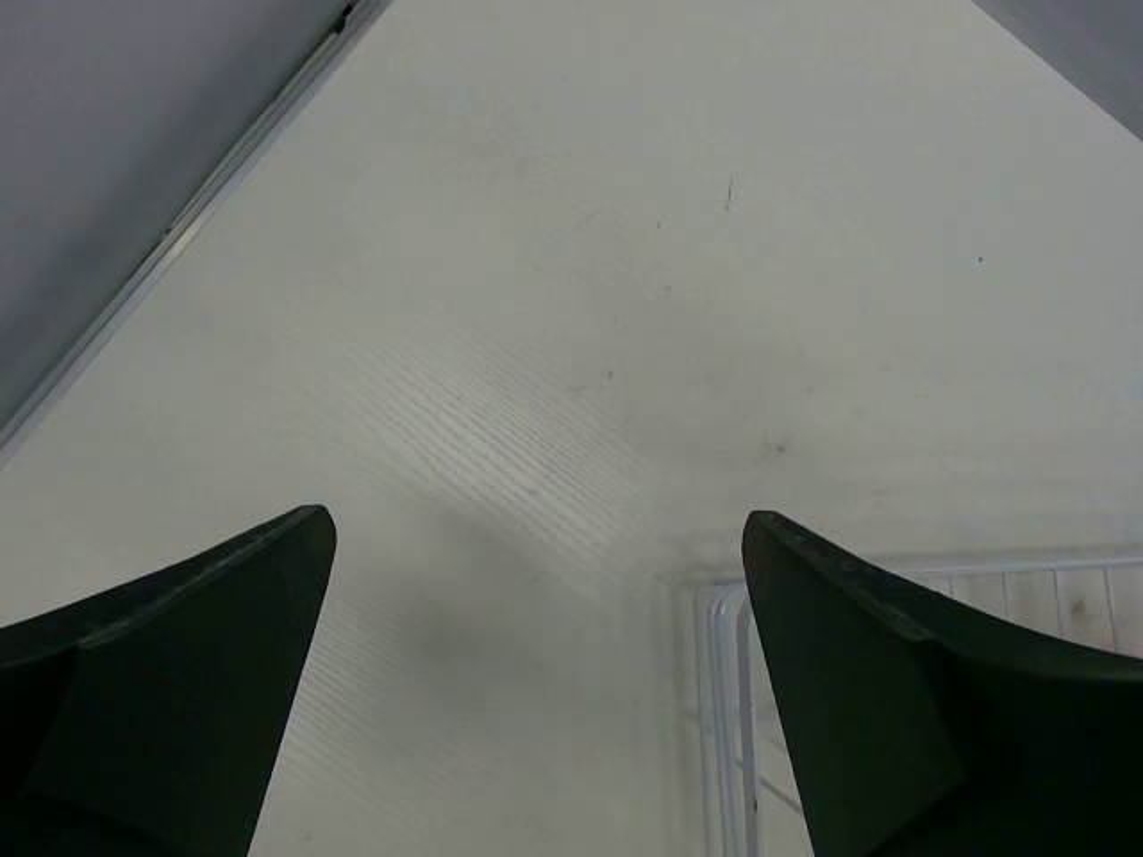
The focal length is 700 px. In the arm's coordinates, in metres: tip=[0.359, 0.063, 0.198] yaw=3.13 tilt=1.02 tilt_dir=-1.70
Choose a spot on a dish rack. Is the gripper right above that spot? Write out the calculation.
Dish rack: at (715, 616)
Going straight down, the gripper lands at: (481, 523)
Error right in the picture: about 0.114 m
Error up in the picture: about -0.045 m
Picture right, in the arm's axes = (cos(yaw), sin(yaw)) = (cos(3.13), sin(3.13)) = (-1.000, 0.012)
Picture up, in the arm's axes = (-sin(yaw), cos(yaw)) = (-0.012, -1.000)
Move = error right * picture right + error up * picture up = 0.114 * (-1.000, 0.012) + (-0.045) * (-0.012, -1.000) = (-0.113, 0.046) m
Target = tip + move = (0.359, 0.063) + (-0.113, 0.046) = (0.246, 0.109) m
Length of the move = sqrt((-0.113)^2 + 0.046^2) = 0.122 m
Lined up (within 0.02 m)? 0.122 >= 0.02, so no
